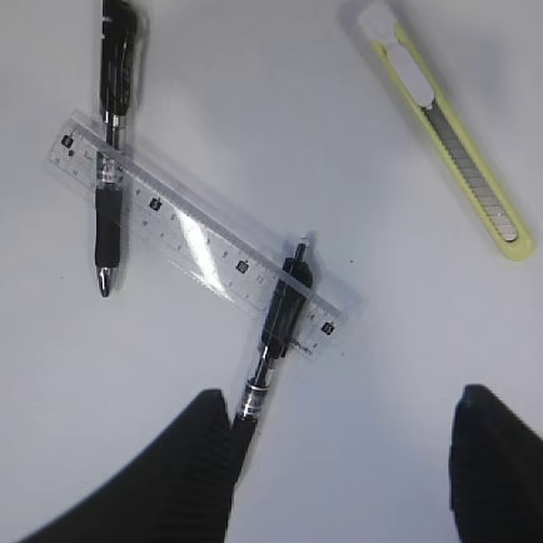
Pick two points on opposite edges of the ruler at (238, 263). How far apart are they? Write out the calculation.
Real span ≈ 16.1 cm
Edge pixels: (56, 136), (338, 334)
Apparent span = √((338 - 56)² + (334 - 136)²) = 345 px
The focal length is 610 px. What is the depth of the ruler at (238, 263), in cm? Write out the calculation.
Depth = focal length × real span / apparent span = 610 × 16.1 / 345 = 28.5 cm
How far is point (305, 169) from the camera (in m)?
0.287
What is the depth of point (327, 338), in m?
0.291
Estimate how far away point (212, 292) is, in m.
0.306
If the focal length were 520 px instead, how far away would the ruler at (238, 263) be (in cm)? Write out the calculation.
Depth = focal length × real span / apparent span = 520 × 16.1 / 345 = 24.3 cm
